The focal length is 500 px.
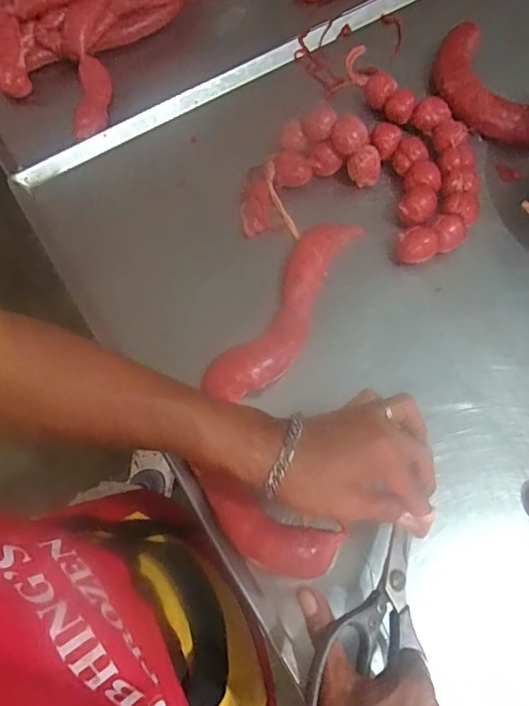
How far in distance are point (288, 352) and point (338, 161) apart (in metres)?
0.226

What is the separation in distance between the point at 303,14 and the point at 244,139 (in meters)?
0.251

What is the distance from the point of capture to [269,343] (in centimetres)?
47.3

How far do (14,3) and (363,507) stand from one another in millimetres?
722

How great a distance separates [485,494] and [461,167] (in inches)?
13.14

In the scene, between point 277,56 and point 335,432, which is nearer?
point 335,432

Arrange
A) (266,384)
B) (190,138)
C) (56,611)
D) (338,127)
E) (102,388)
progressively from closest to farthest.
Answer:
1. (56,611)
2. (102,388)
3. (266,384)
4. (338,127)
5. (190,138)

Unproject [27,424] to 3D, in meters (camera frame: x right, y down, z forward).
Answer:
(-0.150, 0.045, 0.317)

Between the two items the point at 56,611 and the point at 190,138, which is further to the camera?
the point at 190,138

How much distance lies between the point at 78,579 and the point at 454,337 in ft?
1.287

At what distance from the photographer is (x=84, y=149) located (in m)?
0.581

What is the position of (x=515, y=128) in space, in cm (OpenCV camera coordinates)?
(28.1, -25.1, 56.2)

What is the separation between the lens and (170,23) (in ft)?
2.208

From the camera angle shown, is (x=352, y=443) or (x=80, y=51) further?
(x=80, y=51)

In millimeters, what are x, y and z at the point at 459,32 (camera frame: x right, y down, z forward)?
(241, -395, 621)

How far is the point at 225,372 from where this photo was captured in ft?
1.507

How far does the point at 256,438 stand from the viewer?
327 millimetres

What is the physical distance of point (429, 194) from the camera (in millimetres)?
519

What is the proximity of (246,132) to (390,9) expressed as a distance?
0.872 feet

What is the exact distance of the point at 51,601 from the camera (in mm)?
232

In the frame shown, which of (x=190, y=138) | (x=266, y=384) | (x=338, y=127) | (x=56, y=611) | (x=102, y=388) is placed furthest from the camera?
(x=190, y=138)

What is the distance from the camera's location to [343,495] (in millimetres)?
318

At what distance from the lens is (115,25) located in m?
0.638
